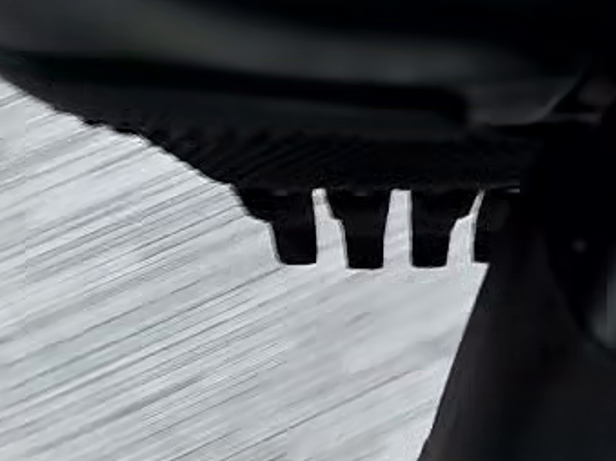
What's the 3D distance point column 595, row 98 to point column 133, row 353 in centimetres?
Best guess: 65.2 centimeters.

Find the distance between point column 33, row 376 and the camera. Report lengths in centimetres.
Estimated at 66.2 centimeters.

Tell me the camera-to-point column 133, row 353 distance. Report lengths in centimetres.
It's 64.7 centimeters away.

